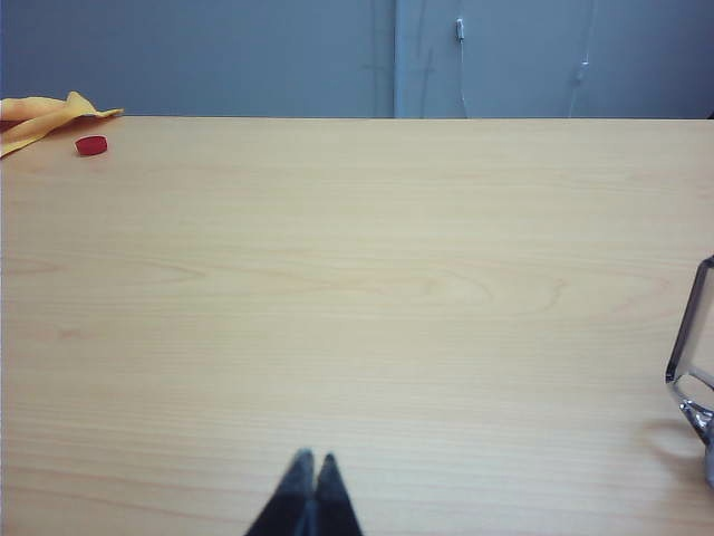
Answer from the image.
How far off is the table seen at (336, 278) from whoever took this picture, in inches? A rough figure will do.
That's 15 in.

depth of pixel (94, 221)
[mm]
It's 464 mm away.

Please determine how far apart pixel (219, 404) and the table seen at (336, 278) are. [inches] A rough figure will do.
~5 in

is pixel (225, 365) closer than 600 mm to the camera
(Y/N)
Y.

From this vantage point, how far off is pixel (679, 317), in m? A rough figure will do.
About 0.33 m from the camera.

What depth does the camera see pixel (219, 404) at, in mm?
Looks like 281 mm.

